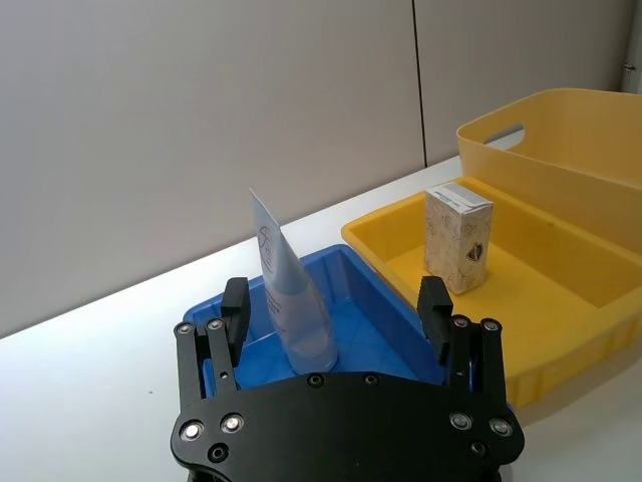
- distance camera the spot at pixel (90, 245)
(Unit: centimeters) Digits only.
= 46.7
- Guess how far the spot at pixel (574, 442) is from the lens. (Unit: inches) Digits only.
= 10.9
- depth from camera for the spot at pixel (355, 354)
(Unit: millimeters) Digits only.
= 372
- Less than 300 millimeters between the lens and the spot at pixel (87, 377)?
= No
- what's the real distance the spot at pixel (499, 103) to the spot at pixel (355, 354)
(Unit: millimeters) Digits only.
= 506
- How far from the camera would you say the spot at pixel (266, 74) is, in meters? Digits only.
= 0.457
